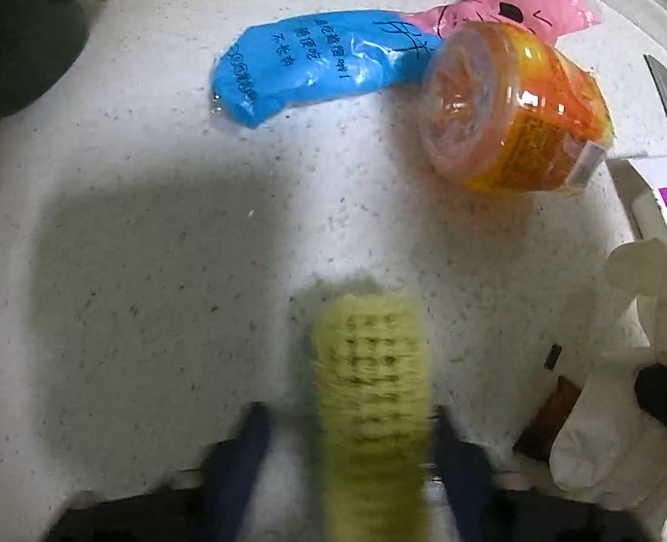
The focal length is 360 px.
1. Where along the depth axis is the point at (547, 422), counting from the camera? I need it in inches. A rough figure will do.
5 inches.
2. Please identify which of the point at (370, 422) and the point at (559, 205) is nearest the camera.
The point at (370, 422).
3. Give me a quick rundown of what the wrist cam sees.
A speckled white surface with a yellow-green textured item at the bottom center, between the dark gripper jaws. Near the top there's a blue and pink wrapper with printed text next to an orange-wrapped container on its side. Crumpled white material and a small dark brown piece are at the right, and something dark is in the top left corner.
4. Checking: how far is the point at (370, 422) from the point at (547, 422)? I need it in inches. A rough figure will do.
3 inches.
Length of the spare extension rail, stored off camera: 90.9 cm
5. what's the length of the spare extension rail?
90.9 cm, per the note.
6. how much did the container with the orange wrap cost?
Can't tell its price from the photo.
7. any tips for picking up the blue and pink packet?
Grip gently, the wrapper looks thin and slippery.
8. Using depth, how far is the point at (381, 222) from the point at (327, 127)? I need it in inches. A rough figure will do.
2 inches.
